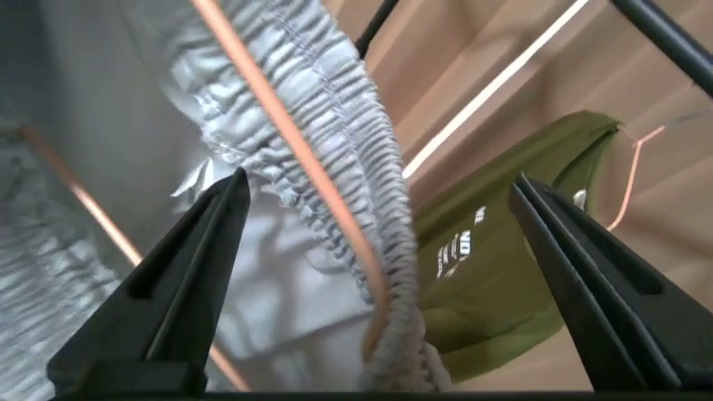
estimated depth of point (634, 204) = 0.541 meters
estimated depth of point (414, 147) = 0.782 meters
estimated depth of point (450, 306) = 0.406 meters
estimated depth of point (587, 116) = 0.532 meters
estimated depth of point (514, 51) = 0.585 meters
